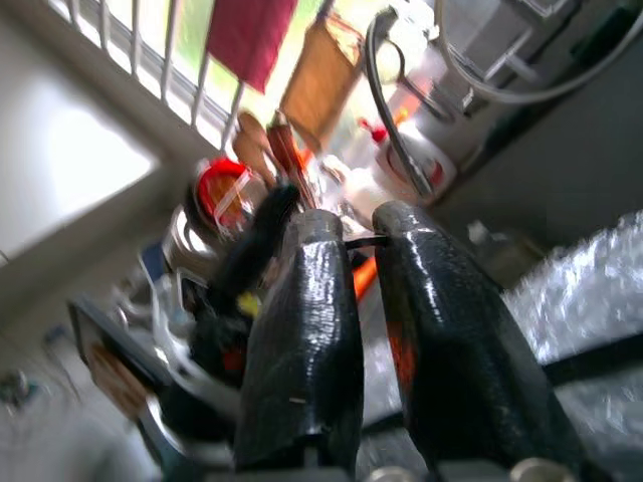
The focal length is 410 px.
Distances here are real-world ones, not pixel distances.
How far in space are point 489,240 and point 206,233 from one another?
0.591m

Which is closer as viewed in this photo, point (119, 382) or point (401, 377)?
point (401, 377)

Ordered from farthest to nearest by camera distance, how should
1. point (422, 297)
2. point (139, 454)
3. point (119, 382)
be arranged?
point (119, 382)
point (139, 454)
point (422, 297)

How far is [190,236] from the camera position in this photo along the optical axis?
3.063 feet

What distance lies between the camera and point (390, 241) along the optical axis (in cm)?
7.8

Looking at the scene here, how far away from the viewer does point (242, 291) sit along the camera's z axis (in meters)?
0.224

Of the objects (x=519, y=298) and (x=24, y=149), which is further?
(x=24, y=149)

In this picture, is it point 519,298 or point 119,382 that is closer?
point 519,298

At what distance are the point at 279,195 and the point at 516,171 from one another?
0.447m

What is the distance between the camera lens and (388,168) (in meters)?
0.686

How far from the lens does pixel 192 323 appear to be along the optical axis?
235 millimetres

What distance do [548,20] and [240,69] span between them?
1.799ft

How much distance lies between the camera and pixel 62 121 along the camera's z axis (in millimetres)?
1012

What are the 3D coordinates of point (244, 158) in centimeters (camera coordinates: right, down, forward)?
(-15.5, -16.1, 82.0)

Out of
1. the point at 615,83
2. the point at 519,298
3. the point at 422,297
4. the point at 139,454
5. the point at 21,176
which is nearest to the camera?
the point at 422,297

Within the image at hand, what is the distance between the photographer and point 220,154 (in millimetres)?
960

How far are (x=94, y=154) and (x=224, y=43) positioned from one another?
18.58 inches

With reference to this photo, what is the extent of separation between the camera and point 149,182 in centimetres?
105.6

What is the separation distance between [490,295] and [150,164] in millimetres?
1093

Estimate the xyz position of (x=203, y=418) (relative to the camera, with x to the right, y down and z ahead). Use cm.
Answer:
(-6.2, 9.6, 21.1)

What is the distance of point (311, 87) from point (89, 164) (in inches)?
24.18

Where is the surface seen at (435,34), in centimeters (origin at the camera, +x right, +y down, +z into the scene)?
(15.4, -27.2, 53.6)

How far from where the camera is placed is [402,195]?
0.781 m
